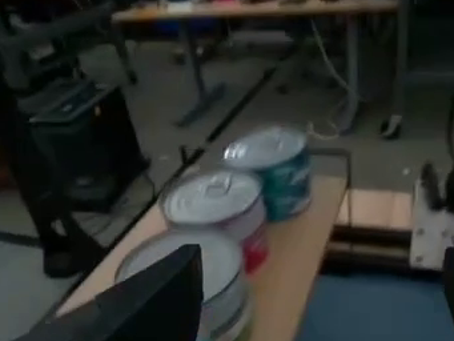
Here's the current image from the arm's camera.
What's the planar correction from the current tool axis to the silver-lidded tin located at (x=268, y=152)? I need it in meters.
0.029 m left; 0.043 m down
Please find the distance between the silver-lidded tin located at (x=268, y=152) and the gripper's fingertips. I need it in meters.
roughly 0.292 m
